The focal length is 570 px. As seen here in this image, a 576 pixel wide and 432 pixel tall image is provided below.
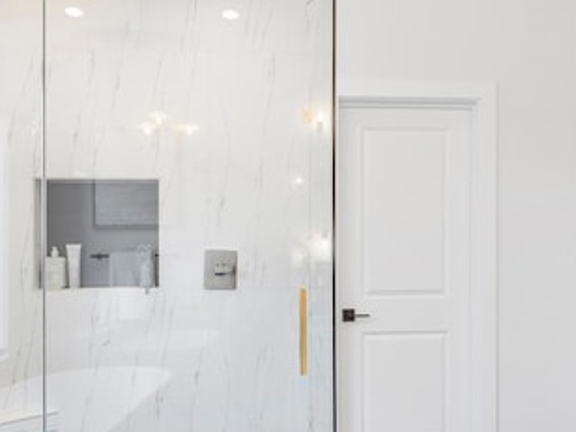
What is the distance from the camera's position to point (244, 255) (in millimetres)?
1952

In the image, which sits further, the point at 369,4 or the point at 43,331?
the point at 369,4

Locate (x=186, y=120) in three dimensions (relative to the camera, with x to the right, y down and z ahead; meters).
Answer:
(-0.33, -0.30, 1.97)

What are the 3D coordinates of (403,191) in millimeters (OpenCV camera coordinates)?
(587, -115, 2835)

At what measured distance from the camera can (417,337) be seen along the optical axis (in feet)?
9.09

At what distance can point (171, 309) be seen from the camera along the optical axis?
1.90 metres

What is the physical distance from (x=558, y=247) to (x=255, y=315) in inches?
65.4

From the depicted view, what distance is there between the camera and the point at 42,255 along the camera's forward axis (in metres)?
1.87

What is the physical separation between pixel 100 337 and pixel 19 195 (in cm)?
51

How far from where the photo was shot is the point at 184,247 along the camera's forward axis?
193 cm

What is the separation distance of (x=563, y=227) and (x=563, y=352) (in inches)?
24.8

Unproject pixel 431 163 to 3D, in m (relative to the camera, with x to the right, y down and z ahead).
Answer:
(0.73, -0.26, 2.85)

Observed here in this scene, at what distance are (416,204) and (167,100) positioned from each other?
4.56 ft

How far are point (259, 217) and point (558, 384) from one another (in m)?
1.79

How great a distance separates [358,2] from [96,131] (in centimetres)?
152

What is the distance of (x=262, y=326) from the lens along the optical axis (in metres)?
1.94

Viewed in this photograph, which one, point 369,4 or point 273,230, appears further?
point 369,4

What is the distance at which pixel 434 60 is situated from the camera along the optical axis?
281 centimetres

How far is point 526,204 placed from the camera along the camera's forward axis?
8.94 feet

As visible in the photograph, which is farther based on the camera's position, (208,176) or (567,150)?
(567,150)

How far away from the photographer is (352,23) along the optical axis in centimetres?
282
